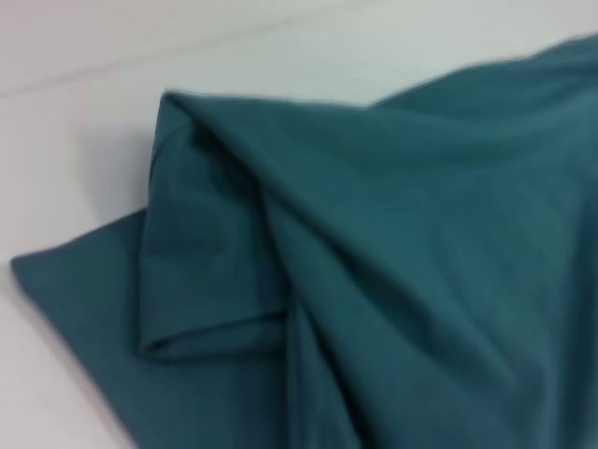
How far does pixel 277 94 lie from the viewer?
1.351 ft

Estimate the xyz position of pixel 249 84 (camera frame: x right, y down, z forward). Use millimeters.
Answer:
(-32, -104, 411)

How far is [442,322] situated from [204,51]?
261 millimetres

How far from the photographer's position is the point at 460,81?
464mm

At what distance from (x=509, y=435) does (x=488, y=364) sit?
1.37 inches

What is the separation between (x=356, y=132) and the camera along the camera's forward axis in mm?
358

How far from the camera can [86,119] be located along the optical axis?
349 millimetres

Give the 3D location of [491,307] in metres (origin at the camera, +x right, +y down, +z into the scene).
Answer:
(0.112, 0.044, 0.324)

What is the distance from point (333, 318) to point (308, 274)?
0.090 ft

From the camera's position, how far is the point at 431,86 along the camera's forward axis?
451mm

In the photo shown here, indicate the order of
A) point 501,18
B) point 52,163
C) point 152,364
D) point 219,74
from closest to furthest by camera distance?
point 152,364 < point 52,163 < point 219,74 < point 501,18

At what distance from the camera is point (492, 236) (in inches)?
14.42

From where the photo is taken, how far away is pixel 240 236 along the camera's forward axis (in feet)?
1.01

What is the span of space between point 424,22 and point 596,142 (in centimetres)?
18.5

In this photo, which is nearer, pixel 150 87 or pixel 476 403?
pixel 476 403

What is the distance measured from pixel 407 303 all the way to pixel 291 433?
0.09 m

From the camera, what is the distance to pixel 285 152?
32.8 cm

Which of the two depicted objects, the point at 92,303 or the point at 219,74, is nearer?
the point at 92,303

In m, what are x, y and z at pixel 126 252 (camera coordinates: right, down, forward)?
(-0.087, 0.012, 0.298)

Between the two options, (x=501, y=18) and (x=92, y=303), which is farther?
(x=501, y=18)

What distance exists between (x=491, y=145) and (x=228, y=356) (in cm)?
25.3

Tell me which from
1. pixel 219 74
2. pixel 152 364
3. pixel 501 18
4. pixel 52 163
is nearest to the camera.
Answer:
pixel 152 364

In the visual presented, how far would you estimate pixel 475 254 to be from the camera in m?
0.35
